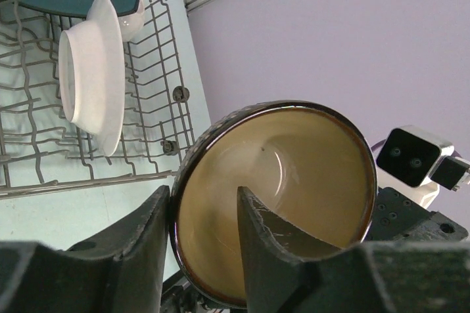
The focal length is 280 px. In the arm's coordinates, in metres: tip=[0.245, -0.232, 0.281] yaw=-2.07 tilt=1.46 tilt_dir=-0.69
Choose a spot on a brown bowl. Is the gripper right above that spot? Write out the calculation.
Brown bowl: pixel (285, 149)
Spot straight below the gripper: (204, 191)
Error right in the image ≈ 0.015 m
Error up in the image ≈ 0.021 m
Image right, in the arm's axes = (cos(yaw), sin(yaw)) = (cos(-2.07), sin(-2.07)) = (-0.479, -0.878)
Image up, in the arm's axes = (-sin(yaw), cos(yaw)) = (0.878, -0.479)
Move = error right × image right + error up × image up = 0.015 × (-0.479, -0.878) + 0.021 × (0.878, -0.479) = (0.011, -0.023) m
Goal = tip + move = (0.245, -0.232) + (0.011, -0.023) = (0.256, -0.255) m
Length of the move = √(0.011² + (-0.023)²) = 0.025 m
Lined up (within 0.02 m)? 0.025 ≥ 0.02, so no
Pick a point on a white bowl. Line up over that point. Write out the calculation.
White bowl: pixel (89, 49)
Spot straight below the gripper: (204, 191)
Error right in the image ≈ -0.009 m
Error up in the image ≈ 0.171 m
Image right, in the arm's axes = (cos(yaw), sin(yaw)) = (cos(-2.07), sin(-2.07)) = (-0.479, -0.878)
Image up, in the arm's axes = (-sin(yaw), cos(yaw)) = (0.878, -0.479)
Move = error right × image right + error up × image up = -0.009 × (-0.479, -0.878) + 0.171 × (0.878, -0.479) = (0.154, -0.074) m
Goal = tip + move = (0.245, -0.232) + (0.154, -0.074) = (0.399, -0.306) m
Length of the move = √(0.154² + (-0.074)²) = 0.171 m
Already lined up (within 0.02 m)? 0.171 ≥ 0.02, so no
